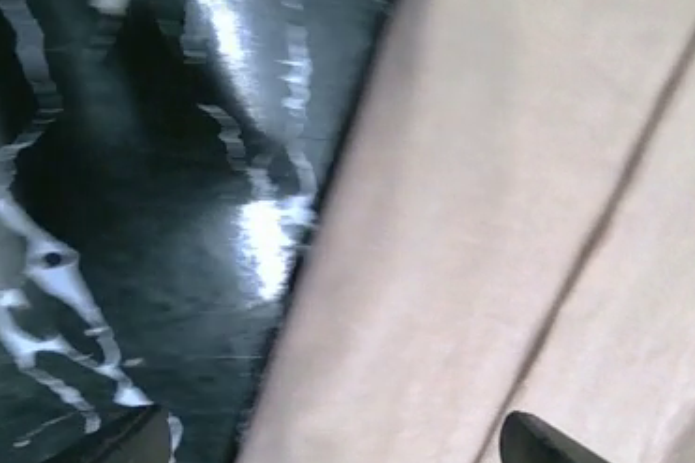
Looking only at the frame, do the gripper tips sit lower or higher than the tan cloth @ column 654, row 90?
Lower
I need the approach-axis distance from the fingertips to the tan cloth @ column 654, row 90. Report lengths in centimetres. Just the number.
12.1
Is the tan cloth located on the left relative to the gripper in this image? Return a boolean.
False
